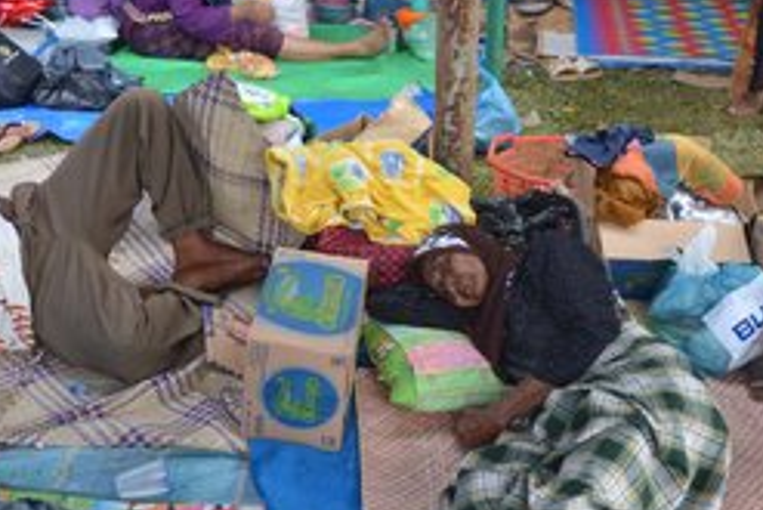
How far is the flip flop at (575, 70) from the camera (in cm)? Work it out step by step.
Edge pixels: (544, 70), (602, 69)
Actual size ~ 32.0 cm
Size in pixels = sqrt((602 - 544)**2 + (70 - 69)**2) = 58 px
Focal length ~ 1040 px
Depth = focal length * actual size / size in pixels = 1040 * 32.0 / 58 = 573.8 cm
